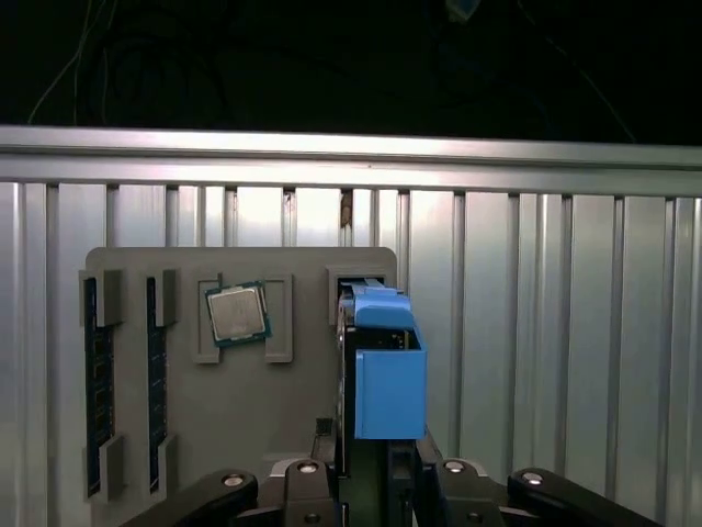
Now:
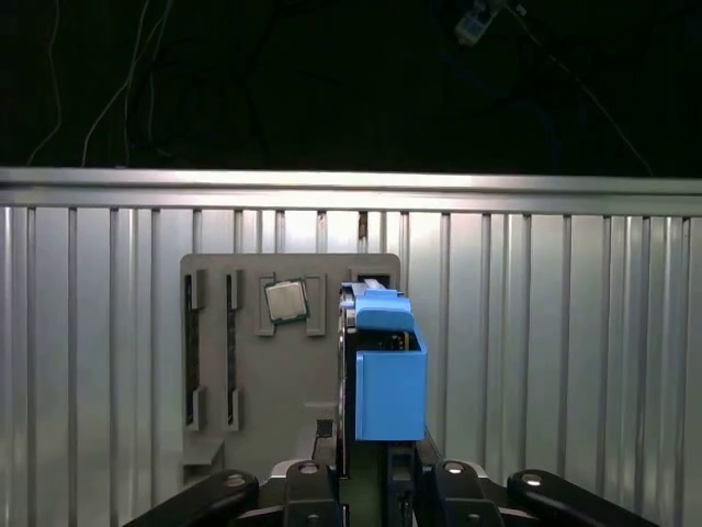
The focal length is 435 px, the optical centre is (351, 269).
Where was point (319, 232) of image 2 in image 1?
[286, 218]
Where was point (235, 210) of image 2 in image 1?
[167, 186]
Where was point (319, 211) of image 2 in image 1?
[286, 188]
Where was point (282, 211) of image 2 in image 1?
[234, 188]
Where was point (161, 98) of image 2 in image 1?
[116, 75]
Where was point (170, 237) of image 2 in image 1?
[74, 225]
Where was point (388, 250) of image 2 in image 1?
[381, 244]
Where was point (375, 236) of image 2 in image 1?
[363, 224]
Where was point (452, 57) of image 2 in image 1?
[442, 36]
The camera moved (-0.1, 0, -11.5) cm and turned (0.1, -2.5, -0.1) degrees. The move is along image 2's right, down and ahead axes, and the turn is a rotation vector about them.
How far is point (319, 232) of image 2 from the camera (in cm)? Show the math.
Same point in image 1: (286, 218)
Lens distortion: small
Without the rotation = (286, 218) rotated by (-0.1, 2.5, 0.1) degrees = (305, 219)
Disparity in x = 305 − 319 = -14 px
Pixels from centre = 305 − 351 = -46 px
Depth = (focal length × move right − pixels from centre × move ahead) ÷ disparity = (435 × (-0.1) − (-46) × (-11.5)) ÷ (-14) = (-43.5 − 529) ÷ (-14) = -572.5 ÷ (-14) = 40.9 cm
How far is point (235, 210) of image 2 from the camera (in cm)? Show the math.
Same point in image 1: (167, 186)
Lens distortion: small
Without the rotation = (167, 186) rotated by (-0.1, 2.5, 0.1) degrees = (189, 188)
Disparity in x = 189 − 235 = -46 px
Pixels from centre = 189 − 351 = -162 px
Depth = (focal length × move right − pixels from centre × move ahead) ÷ disparity = (435 × (-0.1) − (-162) × (-11.5)) ÷ (-46) = (-43.5 − 1863) ÷ (-46) = -1906.5 ÷ (-46) = 41.4 cm
